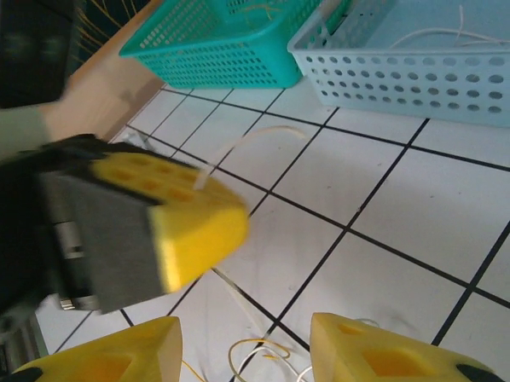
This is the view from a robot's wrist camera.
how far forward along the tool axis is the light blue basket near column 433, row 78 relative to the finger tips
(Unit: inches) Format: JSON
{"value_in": 8.8}
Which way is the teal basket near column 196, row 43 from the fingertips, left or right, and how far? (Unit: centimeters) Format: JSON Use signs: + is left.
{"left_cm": 5.4}
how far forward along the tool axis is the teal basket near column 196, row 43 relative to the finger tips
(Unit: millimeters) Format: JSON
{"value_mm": 404}
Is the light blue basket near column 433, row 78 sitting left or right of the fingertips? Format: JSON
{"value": "right"}
